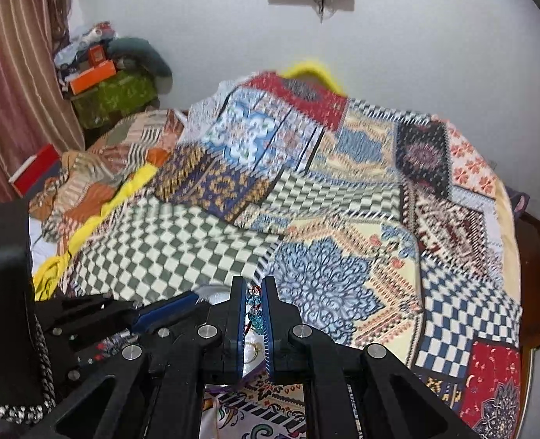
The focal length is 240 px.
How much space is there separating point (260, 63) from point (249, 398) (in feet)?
4.487

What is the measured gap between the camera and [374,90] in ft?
3.375

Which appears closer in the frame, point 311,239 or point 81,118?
point 311,239

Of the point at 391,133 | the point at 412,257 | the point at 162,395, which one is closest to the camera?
the point at 162,395

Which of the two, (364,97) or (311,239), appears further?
(364,97)

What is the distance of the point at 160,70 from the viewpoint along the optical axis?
3.922 feet

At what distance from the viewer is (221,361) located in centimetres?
6.4

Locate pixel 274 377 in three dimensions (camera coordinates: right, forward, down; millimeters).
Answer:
(2, 64, 49)

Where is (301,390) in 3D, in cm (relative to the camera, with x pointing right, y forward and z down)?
(2.9, 15.6, 13.5)

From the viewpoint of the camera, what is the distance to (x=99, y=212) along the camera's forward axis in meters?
0.535

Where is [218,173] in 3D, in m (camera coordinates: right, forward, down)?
(-0.086, 0.398, -0.078)

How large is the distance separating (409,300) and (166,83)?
5.600 feet

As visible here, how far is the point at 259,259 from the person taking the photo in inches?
10.04

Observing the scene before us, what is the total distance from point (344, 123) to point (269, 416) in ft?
1.880

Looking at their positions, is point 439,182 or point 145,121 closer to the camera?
point 439,182

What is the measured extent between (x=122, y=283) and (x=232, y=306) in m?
0.218

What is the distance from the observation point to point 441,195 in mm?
400

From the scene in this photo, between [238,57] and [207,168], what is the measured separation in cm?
107.3

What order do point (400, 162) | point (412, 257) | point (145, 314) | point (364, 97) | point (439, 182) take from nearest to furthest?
1. point (145, 314)
2. point (412, 257)
3. point (439, 182)
4. point (400, 162)
5. point (364, 97)

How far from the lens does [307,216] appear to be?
31.8 cm

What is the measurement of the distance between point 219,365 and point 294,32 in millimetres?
1306

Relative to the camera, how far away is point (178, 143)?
0.481 m

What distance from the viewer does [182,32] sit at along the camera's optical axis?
3.364ft
